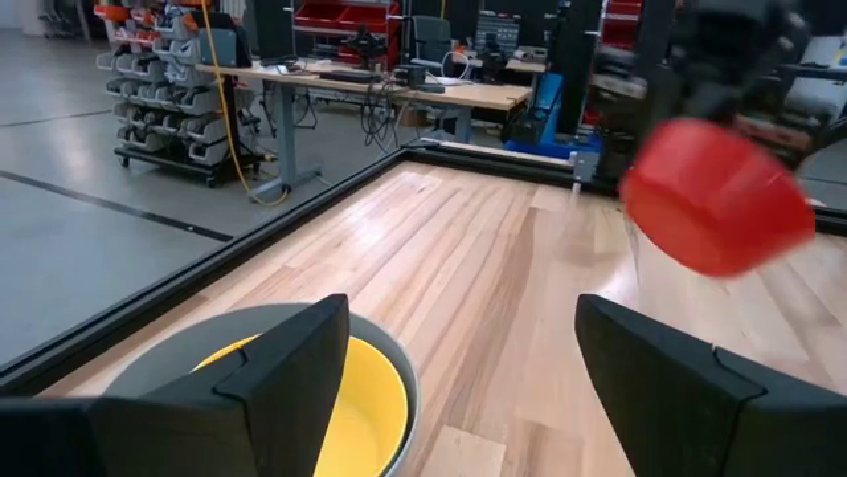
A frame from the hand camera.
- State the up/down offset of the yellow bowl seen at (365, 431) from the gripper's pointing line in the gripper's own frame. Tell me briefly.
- The yellow bowl seen at (365, 431) is 13.3 cm down.
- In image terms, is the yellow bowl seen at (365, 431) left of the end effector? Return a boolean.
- True
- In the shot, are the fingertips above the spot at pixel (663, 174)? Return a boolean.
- False.
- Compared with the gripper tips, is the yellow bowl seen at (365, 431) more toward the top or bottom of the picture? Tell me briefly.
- The yellow bowl seen at (365, 431) is nearer the bottom of the picture than the gripper tips.
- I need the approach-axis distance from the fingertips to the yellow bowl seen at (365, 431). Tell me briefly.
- Looks like 10.0 cm.
